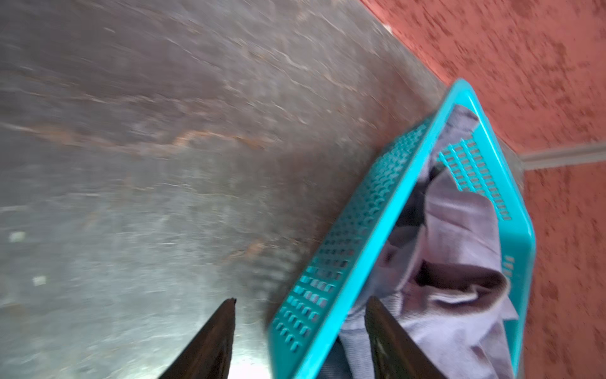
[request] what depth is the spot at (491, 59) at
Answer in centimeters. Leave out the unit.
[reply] 38
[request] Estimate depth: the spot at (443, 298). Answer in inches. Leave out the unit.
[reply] 5
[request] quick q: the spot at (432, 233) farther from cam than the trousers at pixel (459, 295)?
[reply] Yes
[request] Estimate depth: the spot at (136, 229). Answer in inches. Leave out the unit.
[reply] 6
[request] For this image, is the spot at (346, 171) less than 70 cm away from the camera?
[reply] Yes
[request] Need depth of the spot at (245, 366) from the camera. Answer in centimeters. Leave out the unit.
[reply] 19
